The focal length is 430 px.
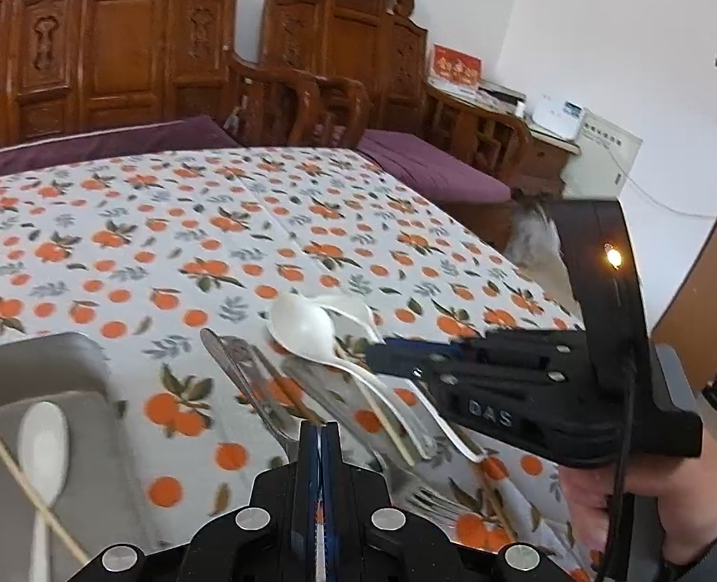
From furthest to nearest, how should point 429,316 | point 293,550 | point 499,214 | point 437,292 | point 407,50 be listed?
point 407,50 → point 499,214 → point 437,292 → point 429,316 → point 293,550

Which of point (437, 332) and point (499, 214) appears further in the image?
point (499, 214)

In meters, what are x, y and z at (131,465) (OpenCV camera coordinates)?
(-0.137, 0.105, 0.217)

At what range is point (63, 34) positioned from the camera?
0.845 m

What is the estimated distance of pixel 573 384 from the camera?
0.169m

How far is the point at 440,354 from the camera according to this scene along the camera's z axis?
0.740ft

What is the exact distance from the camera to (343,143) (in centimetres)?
94.4

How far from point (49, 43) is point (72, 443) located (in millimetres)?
1242

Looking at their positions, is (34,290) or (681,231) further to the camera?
(681,231)

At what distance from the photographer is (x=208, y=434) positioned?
253 mm

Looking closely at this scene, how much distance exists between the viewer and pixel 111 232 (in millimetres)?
416

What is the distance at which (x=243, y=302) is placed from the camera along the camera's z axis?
0.373m

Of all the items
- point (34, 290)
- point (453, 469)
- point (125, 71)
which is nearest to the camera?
point (453, 469)

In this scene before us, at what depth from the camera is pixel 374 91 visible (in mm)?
1511

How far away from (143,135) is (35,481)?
1.061 metres

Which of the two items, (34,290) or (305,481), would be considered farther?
(34,290)

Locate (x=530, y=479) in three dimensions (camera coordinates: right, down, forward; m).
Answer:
(0.136, 0.141, 0.287)

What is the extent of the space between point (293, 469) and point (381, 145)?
131.1cm

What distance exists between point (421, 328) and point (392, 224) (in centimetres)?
22.6

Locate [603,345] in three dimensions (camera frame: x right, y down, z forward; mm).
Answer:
(96, 19, 145)

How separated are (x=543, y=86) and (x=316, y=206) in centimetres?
173.8

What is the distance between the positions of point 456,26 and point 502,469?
195.8 centimetres

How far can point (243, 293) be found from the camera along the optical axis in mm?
383
